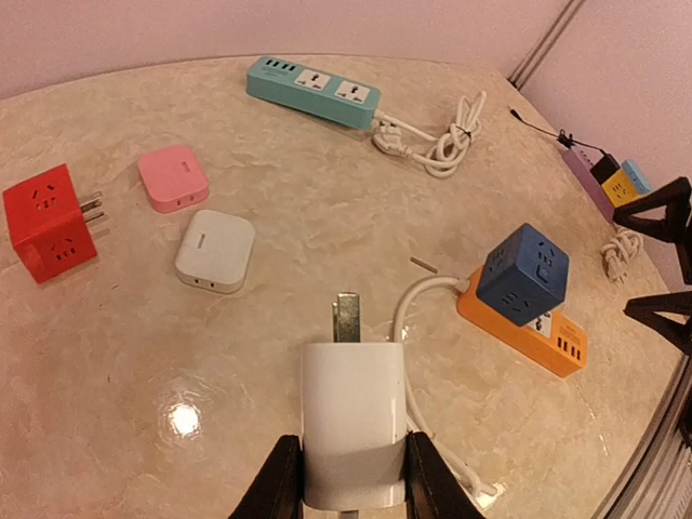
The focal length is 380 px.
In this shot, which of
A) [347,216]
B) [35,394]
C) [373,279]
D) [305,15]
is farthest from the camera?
[305,15]

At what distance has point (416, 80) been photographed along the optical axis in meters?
0.582

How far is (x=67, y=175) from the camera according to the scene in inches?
8.98

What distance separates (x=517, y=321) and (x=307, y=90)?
327 millimetres

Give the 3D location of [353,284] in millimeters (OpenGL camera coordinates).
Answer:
(5, -21, -334)

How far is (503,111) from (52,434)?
0.782 metres

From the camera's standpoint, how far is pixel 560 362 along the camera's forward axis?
34.3cm

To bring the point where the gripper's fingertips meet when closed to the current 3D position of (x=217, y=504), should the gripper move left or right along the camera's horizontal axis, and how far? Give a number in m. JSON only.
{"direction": "left", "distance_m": 0.087}

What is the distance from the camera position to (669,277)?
57.8 cm

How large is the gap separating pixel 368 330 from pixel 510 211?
0.932ft

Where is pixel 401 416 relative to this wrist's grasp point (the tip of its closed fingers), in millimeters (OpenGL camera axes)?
(12, 13, 7)

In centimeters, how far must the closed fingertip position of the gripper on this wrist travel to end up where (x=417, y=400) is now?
21.9

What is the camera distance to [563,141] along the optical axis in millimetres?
618

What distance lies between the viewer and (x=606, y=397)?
366mm

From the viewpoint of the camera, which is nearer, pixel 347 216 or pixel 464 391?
pixel 464 391

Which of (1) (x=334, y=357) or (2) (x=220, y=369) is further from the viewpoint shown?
(2) (x=220, y=369)

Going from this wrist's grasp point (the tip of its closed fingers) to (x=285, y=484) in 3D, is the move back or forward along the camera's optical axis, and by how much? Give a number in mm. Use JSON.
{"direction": "back", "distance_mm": 22}

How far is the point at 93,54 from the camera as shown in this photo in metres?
0.347

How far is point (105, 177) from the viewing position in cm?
30.4

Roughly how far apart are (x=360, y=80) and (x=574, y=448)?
0.549m

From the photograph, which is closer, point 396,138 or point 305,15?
point 396,138

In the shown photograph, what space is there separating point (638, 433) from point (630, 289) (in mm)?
244

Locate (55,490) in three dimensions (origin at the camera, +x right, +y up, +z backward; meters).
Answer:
(-0.195, -0.154, -0.170)

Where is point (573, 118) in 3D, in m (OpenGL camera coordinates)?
(0.516, 0.324, -0.725)

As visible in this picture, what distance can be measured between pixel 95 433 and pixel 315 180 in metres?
0.304

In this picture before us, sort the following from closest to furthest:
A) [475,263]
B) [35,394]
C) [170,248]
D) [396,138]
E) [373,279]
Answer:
[35,394] → [170,248] → [373,279] → [475,263] → [396,138]

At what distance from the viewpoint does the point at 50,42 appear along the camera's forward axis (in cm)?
29.7
